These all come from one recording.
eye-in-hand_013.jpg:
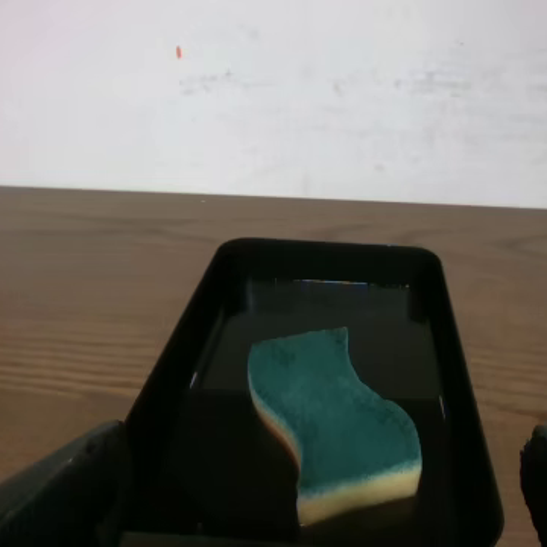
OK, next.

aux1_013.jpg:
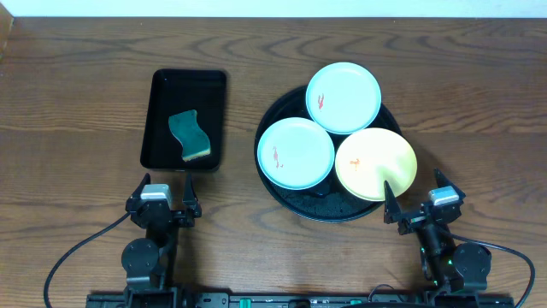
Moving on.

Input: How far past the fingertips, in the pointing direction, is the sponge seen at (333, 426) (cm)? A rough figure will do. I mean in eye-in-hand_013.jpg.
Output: Approx. 14 cm.
